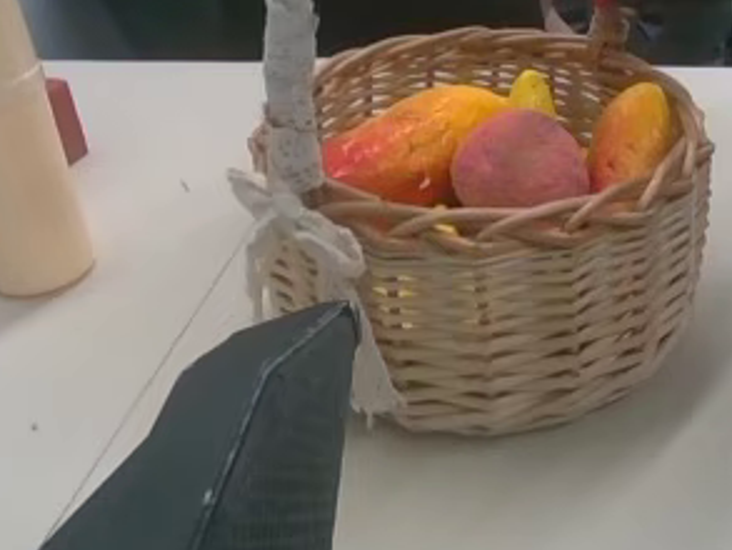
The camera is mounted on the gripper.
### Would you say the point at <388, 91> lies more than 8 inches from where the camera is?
yes

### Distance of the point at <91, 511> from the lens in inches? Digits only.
2.7

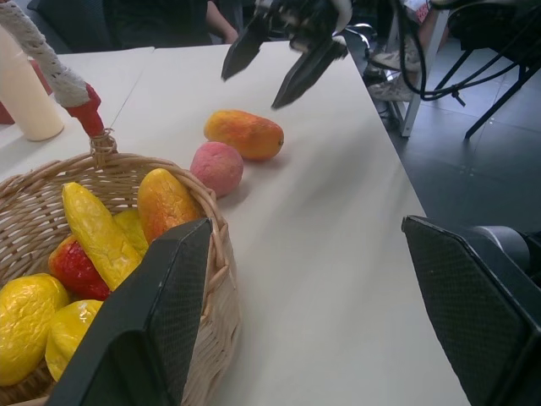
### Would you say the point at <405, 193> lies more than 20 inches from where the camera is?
no

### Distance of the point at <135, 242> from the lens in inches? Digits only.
10.9

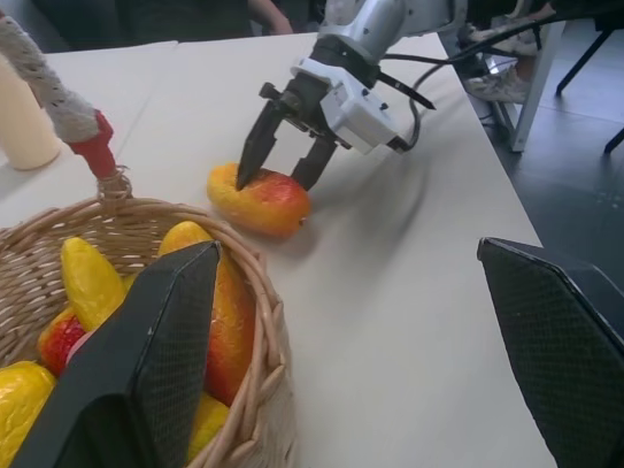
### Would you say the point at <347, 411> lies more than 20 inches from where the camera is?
no

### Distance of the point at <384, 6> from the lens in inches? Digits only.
13.2

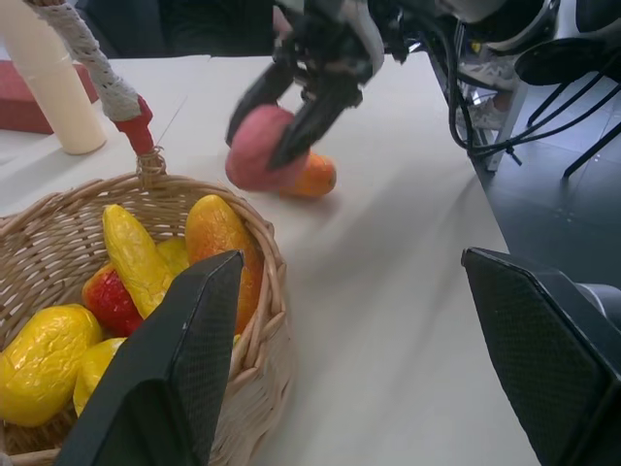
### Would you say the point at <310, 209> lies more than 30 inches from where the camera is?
no

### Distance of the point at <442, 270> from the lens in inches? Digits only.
13.0

